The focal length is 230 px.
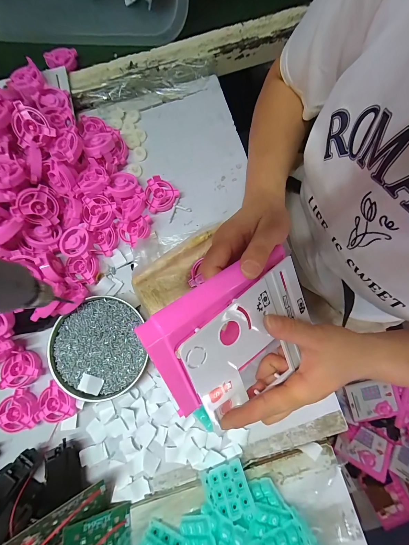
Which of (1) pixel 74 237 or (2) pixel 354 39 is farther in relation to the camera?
(1) pixel 74 237

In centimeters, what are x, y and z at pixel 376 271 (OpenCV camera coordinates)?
(17.6, -0.1, 23.5)

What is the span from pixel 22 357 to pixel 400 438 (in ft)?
4.025

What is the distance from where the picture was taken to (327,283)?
38.1 cm

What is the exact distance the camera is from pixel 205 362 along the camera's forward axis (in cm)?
18.6

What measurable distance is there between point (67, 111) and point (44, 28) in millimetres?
260

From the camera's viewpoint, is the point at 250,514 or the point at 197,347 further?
the point at 250,514

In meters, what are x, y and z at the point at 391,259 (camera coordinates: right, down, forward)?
(0.172, -0.012, 0.211)

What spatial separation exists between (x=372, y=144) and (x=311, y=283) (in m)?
0.264

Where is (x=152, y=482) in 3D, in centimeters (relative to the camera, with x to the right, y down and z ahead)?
(-7.0, 28.0, 30.8)

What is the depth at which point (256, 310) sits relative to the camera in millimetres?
209

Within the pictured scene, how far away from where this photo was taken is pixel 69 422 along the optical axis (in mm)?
320

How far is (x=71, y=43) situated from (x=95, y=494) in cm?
74.3

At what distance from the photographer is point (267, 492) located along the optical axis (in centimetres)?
28.6

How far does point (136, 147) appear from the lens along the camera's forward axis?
0.393 m

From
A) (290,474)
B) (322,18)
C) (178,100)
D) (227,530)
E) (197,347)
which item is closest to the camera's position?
(197,347)

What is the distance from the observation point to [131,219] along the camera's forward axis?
348 mm

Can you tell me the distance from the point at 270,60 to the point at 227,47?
106 mm

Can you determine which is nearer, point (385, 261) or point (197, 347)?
point (197, 347)

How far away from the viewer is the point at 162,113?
0.415 meters

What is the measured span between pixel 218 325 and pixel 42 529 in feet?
0.977

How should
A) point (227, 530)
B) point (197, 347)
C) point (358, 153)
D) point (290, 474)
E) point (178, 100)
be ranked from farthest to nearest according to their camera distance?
point (178, 100) → point (290, 474) → point (227, 530) → point (358, 153) → point (197, 347)

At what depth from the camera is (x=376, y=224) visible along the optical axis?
0.200m
